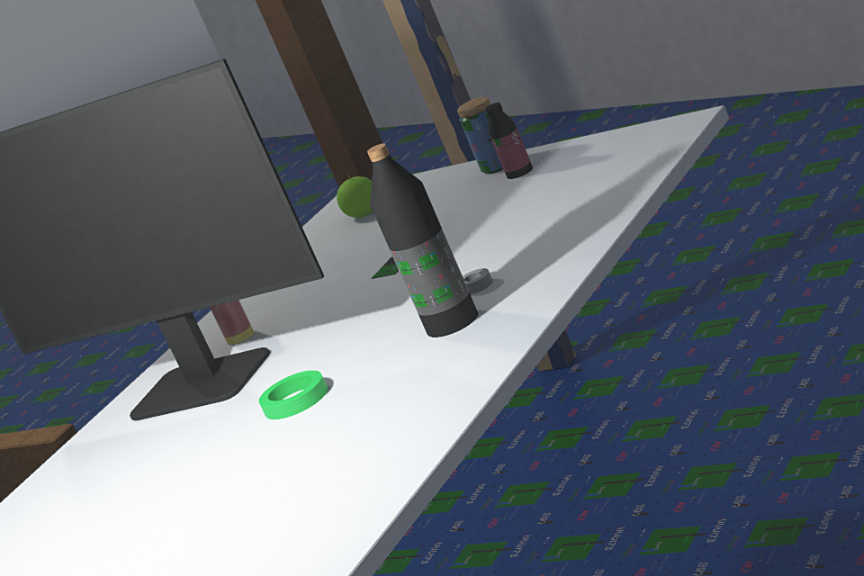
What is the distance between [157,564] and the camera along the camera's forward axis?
253.0cm

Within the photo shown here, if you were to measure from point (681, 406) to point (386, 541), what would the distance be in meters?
2.14

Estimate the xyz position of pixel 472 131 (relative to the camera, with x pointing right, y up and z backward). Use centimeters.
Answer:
(7.8, 29.9, -352.8)

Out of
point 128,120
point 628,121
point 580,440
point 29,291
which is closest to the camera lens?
point 128,120

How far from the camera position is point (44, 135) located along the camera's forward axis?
9.768 ft

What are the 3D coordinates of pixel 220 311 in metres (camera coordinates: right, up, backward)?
(-0.371, -0.042, -3.223)

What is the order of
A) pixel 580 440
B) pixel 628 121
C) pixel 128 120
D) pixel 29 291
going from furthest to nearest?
pixel 628 121, pixel 580 440, pixel 29 291, pixel 128 120

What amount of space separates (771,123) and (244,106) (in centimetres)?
344.2

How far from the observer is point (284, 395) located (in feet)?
9.55

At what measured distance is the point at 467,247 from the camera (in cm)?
322.0

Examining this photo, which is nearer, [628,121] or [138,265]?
[138,265]

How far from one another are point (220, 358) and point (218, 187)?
1.251ft

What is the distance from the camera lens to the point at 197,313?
21.514ft

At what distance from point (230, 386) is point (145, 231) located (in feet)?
0.95

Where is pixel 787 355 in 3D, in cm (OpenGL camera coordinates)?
(84.9, -16.3, -440.8)

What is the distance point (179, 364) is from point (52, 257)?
0.28 meters

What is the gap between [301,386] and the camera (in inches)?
114.59

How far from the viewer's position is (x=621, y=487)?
4.14 m

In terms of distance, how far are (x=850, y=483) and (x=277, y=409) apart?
57.27 inches

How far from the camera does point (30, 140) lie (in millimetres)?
2991

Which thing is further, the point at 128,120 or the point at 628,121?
the point at 628,121

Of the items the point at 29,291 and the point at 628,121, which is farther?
the point at 628,121

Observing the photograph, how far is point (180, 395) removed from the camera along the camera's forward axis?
308.4 cm
